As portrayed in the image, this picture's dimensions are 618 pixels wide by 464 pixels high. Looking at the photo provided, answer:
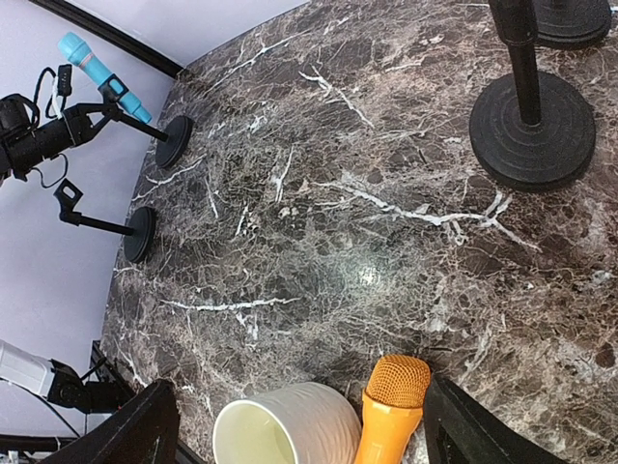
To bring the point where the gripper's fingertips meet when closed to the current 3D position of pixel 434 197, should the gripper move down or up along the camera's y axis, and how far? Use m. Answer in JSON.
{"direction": "up", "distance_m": 0.081}

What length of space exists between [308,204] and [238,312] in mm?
146

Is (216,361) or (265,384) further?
(216,361)

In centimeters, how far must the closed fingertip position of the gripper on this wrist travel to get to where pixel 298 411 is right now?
14.3

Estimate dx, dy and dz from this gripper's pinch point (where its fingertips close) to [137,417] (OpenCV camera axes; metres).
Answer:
(-0.043, -0.004, -0.023)

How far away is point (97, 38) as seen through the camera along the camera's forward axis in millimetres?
608

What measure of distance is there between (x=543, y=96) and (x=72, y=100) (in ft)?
2.75

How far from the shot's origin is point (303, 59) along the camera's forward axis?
422mm

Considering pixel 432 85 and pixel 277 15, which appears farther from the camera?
pixel 277 15

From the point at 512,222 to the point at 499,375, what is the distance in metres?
0.11

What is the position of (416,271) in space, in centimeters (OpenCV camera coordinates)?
(9.4, 3.1, 25.5)

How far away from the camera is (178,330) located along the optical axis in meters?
0.44

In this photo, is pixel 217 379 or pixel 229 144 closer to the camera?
pixel 217 379

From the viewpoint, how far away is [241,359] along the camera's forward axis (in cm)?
34.7

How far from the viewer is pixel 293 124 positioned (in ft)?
1.30

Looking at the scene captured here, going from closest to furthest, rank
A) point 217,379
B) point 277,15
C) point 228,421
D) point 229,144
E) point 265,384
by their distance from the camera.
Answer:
point 228,421 → point 265,384 → point 217,379 → point 229,144 → point 277,15

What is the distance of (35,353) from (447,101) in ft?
2.87

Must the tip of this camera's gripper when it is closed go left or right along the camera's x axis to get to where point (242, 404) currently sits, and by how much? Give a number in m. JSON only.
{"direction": "left", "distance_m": 0.043}

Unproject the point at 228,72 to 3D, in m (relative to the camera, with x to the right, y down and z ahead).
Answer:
(-0.132, -0.297, 0.553)

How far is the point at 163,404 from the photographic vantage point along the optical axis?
0.09 m

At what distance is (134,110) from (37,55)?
34.1 cm

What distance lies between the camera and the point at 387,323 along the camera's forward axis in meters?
0.26

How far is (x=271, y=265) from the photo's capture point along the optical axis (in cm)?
35.7

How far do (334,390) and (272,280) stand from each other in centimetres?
13.4

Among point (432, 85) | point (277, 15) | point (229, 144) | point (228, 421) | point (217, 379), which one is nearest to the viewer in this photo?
point (228, 421)

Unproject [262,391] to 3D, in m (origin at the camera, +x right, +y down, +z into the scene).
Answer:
(-0.040, 0.165, 0.319)

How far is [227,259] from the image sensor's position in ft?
1.33
